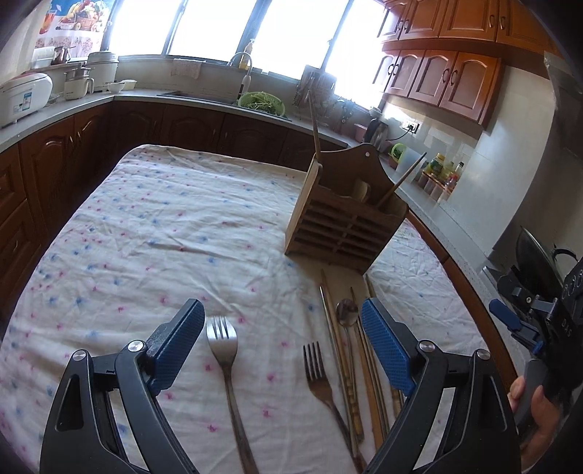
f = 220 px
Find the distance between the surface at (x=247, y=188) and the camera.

445 mm

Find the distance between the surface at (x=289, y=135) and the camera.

1138 mm

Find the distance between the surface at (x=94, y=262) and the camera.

198 mm

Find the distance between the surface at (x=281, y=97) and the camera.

1433 mm

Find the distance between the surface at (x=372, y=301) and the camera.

104 mm

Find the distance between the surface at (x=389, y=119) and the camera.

1603 mm

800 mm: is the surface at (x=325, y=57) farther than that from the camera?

yes

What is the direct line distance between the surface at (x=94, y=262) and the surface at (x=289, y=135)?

1144 mm

